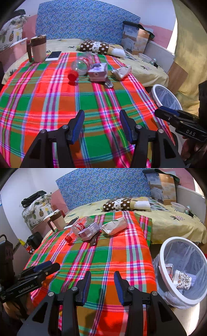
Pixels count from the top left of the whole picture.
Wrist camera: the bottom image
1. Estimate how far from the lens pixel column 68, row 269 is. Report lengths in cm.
22.4 cm
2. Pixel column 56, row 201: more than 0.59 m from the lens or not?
yes
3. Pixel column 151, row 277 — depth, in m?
0.145 m
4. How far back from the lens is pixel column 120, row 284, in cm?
8.8 cm
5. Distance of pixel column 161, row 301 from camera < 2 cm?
no
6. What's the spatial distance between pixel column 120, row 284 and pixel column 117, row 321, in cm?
8.7 cm
